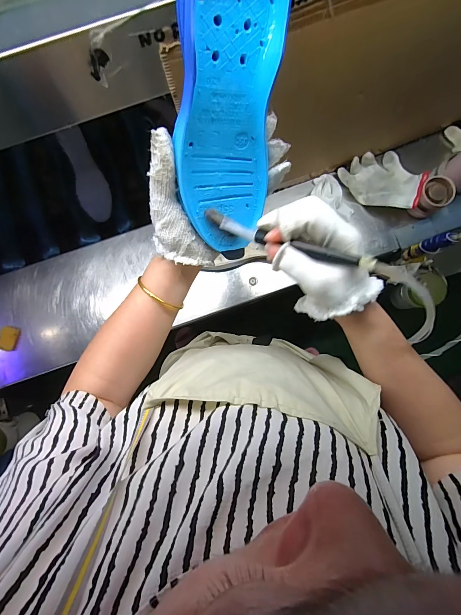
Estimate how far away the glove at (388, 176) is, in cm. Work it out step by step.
Edges: (337, 170), (428, 178)
True size ≈ 19.7 cm
Size in the image = √((428 - 337)² + (178 - 170)²) = 91 px
Focal length ≈ 300 px
Depth = focal length × true size / size in the image = 300 × 19.7 / 91 = 64.9 cm
